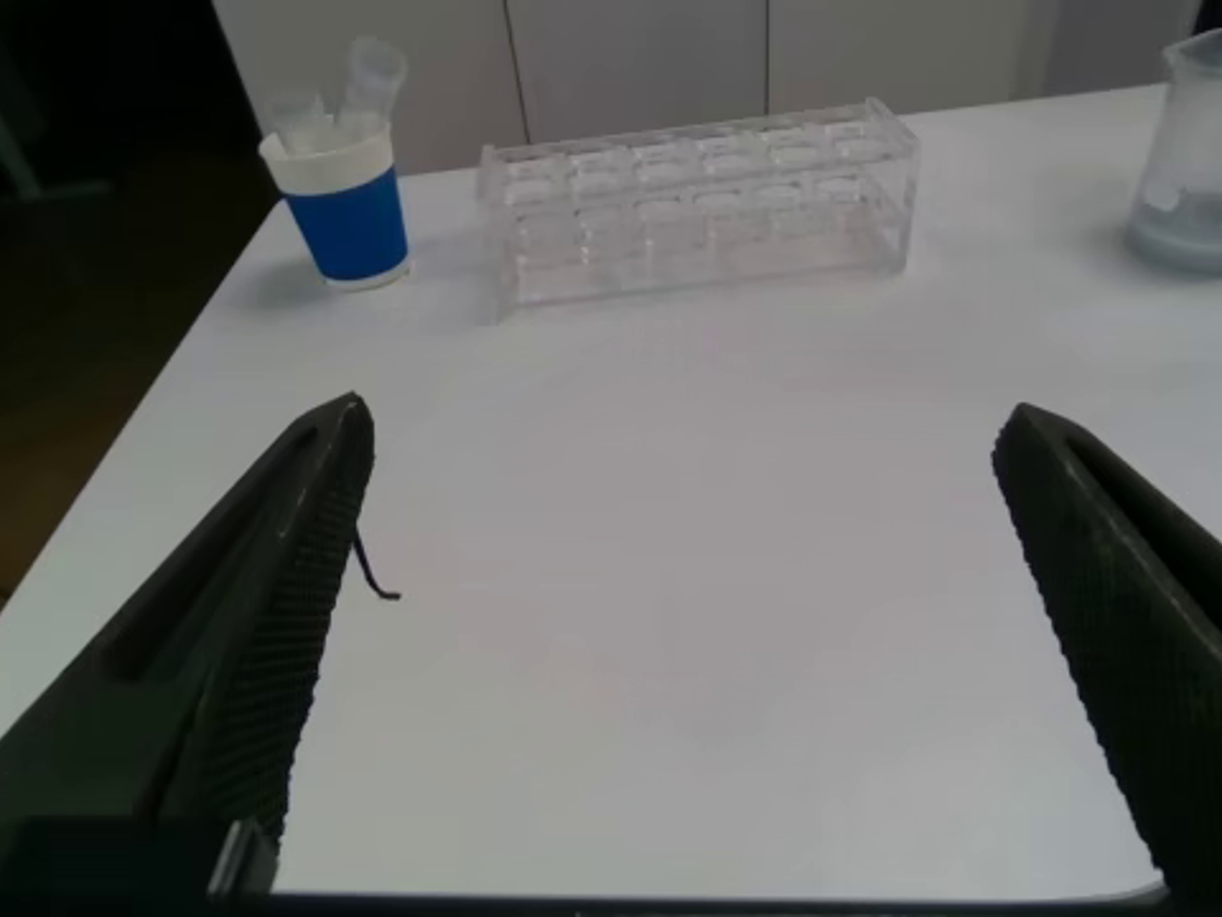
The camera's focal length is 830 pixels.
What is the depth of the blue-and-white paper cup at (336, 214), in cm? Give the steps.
True size: about 8.2 cm
Endpoints: (326, 152), (348, 285)
Size in the image = sqrt((348 - 326)^2 + (285 - 152)^2) = 135 px
Depth = focal length * true size / size in the image = 830 * 8.2 / 135 = 50.4 cm
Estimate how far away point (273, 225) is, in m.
0.619
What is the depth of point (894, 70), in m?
1.163
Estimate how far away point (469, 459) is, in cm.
38.6
